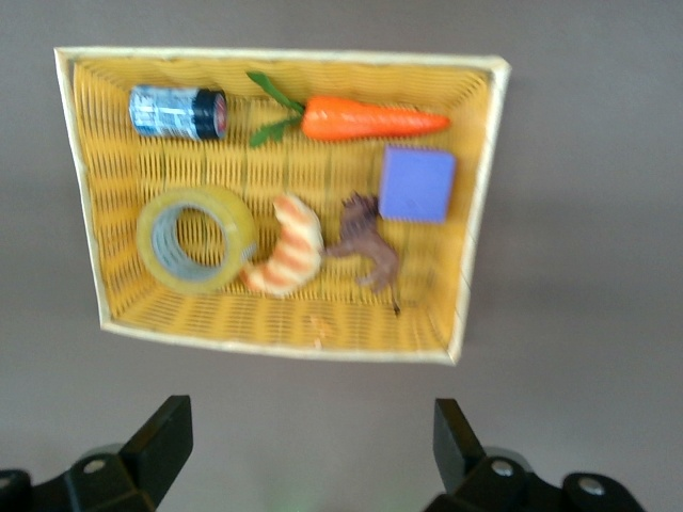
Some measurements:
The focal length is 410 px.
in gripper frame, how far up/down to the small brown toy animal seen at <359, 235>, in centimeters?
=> 5.2 cm up
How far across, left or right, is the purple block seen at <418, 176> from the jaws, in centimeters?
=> 8.1 cm to the right
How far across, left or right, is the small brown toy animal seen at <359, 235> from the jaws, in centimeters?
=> 2.9 cm to the right
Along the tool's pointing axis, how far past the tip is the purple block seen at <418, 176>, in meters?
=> About 0.228 m
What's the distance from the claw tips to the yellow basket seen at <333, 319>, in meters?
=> About 0.303 m
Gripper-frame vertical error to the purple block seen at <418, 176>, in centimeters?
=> 10.8 cm up
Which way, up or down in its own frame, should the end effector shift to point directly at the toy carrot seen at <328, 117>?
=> Up
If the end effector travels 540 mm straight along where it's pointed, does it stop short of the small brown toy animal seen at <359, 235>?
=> No
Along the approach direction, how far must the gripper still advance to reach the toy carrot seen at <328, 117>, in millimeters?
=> About 245 mm
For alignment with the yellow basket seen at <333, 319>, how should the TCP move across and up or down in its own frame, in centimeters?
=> 0.1 cm to the right, 4.5 cm down
